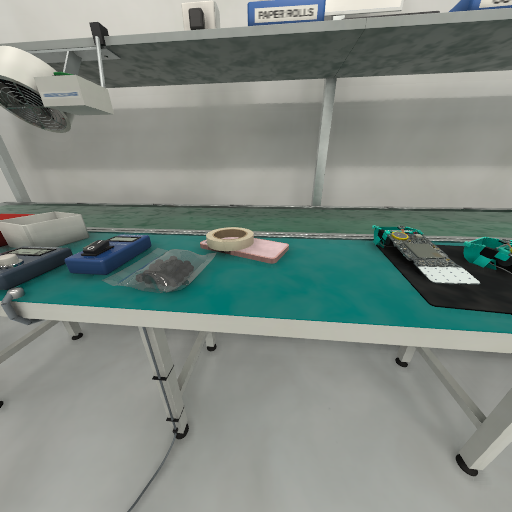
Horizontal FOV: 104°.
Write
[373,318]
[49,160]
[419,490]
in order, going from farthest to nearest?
[49,160] > [419,490] > [373,318]

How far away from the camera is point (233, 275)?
10.71 inches

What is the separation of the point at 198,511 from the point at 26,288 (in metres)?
0.759

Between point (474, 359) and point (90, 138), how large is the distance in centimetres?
205.1

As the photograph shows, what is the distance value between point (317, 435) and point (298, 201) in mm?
890

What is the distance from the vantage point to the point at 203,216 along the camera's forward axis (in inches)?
24.14

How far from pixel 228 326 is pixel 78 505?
0.881 m

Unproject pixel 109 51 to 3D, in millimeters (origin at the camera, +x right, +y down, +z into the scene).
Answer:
(-319, -445, 431)

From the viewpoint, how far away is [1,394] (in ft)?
2.787

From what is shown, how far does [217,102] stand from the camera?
726mm

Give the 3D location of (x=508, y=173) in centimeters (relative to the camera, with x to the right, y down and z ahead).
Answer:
(92.8, -30.3, 72.8)

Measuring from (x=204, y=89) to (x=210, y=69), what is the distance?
23.0 centimetres

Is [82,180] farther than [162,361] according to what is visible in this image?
Yes

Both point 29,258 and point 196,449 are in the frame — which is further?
point 196,449

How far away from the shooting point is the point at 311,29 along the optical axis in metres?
0.378

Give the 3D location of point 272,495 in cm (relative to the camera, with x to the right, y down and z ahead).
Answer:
(4.9, 70.8, 58.5)

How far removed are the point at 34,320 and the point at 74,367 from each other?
41.13 inches

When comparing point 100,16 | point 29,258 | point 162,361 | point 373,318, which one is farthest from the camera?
point 100,16

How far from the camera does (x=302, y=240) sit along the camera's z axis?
39.9cm

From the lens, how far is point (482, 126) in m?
0.680

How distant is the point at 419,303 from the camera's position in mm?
215

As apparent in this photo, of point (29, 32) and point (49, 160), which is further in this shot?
point (49, 160)

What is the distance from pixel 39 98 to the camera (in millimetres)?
421
